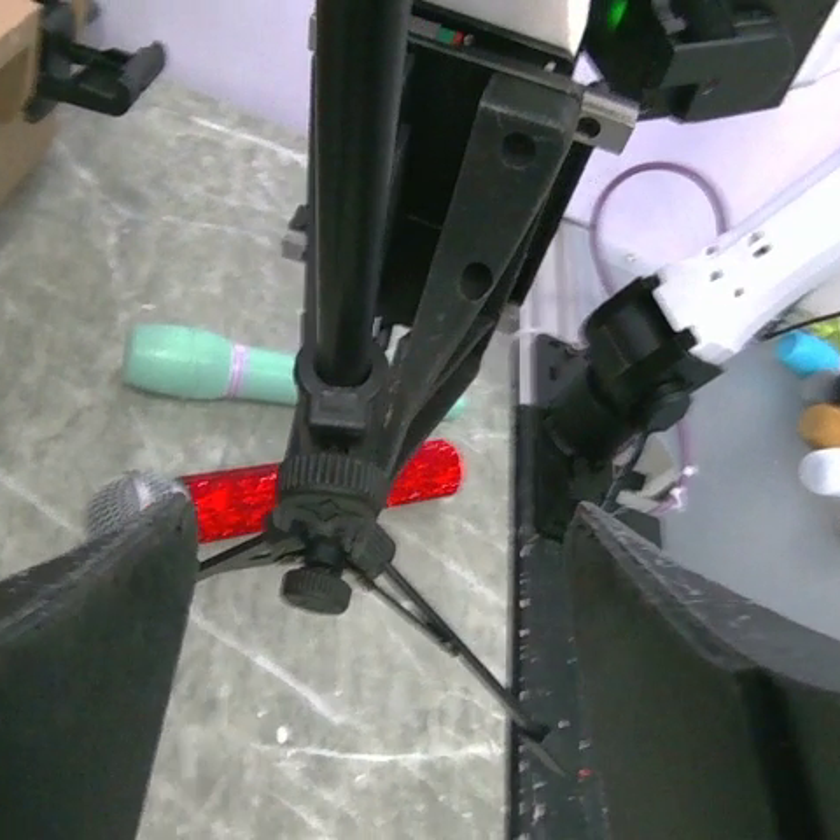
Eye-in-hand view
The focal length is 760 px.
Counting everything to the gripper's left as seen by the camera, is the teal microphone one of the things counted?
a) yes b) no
a) yes

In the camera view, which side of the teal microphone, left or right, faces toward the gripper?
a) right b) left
a) right

